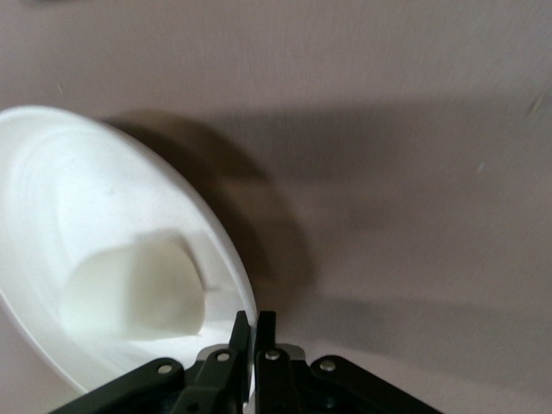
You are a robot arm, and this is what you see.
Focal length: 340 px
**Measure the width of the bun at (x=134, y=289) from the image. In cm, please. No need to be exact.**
5cm

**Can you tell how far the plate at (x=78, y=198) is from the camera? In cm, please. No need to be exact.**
20cm

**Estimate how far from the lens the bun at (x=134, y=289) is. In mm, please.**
185mm

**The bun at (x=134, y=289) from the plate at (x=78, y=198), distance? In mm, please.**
66mm

